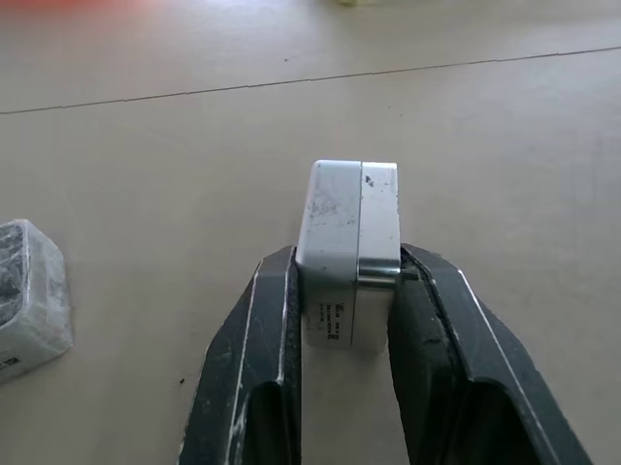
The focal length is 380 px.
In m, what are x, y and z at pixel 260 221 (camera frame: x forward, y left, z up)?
(0.134, 0.016, 0.004)

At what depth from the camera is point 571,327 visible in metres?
0.10

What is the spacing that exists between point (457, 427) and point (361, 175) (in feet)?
0.20

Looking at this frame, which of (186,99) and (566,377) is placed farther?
(186,99)

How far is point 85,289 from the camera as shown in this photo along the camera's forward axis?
12.2 cm

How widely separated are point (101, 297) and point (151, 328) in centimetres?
2.3

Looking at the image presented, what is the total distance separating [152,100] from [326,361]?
0.563 ft

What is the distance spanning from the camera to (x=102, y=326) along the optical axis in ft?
0.37

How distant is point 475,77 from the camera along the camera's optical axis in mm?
186

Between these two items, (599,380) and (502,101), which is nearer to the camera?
(599,380)

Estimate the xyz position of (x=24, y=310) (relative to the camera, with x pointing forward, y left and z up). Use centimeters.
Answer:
(10.0, 7.4, -2.1)

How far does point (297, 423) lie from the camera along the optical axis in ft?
0.20

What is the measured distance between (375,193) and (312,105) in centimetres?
10.6

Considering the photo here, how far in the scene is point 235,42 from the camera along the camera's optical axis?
239 mm

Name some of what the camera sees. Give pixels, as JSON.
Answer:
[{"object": "table", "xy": [146, 174]}]

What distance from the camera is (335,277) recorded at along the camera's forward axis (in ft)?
0.26

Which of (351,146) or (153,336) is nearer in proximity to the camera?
(153,336)

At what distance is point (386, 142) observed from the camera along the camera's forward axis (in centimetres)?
15.9
